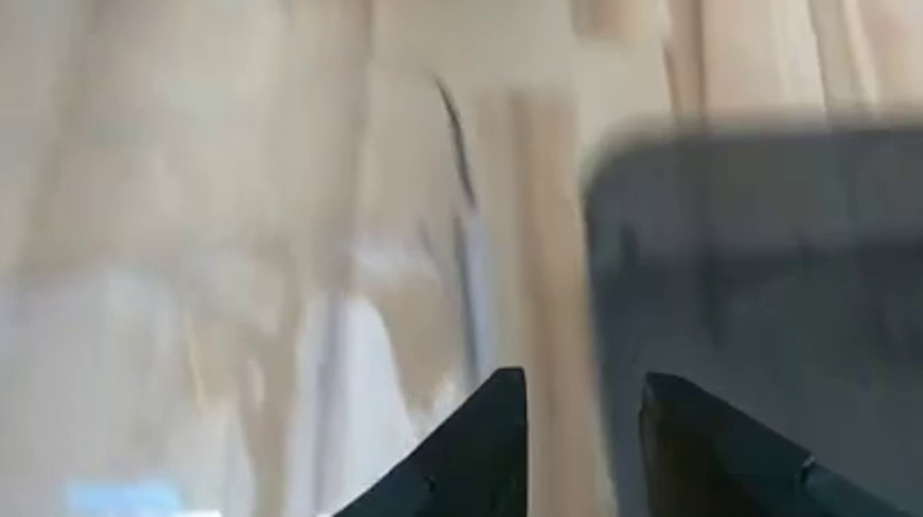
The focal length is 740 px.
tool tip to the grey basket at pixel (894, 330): 22.1 cm
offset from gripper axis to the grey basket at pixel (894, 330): right by 13.3 cm; down by 6.7 cm
